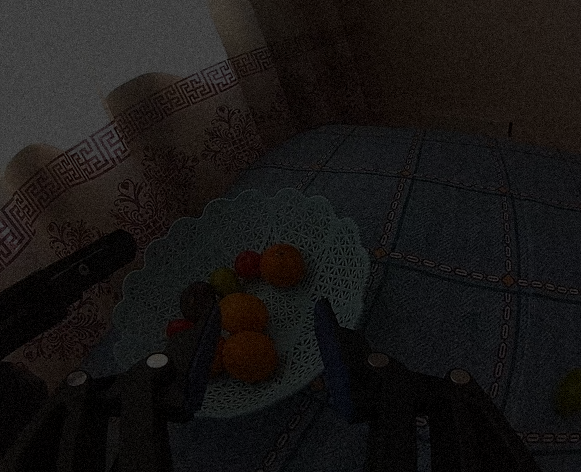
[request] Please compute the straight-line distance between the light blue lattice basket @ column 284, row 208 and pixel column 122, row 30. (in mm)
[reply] Around 391 mm, point to point.
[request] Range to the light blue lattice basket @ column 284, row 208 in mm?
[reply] Maybe 279 mm.
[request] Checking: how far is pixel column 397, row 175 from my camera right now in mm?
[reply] I'd say 328 mm.
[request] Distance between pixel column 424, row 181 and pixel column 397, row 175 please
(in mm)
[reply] Roughly 35 mm in a straight line.
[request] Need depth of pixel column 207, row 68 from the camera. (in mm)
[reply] 381 mm from the camera.
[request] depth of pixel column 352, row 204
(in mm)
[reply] I'd estimate 309 mm.
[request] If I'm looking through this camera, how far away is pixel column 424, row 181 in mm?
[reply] Around 307 mm.
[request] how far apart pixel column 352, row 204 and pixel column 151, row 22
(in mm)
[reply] approx 422 mm
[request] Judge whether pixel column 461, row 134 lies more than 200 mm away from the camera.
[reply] Yes.
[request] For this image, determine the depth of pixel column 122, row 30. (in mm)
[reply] I'd estimate 293 mm.
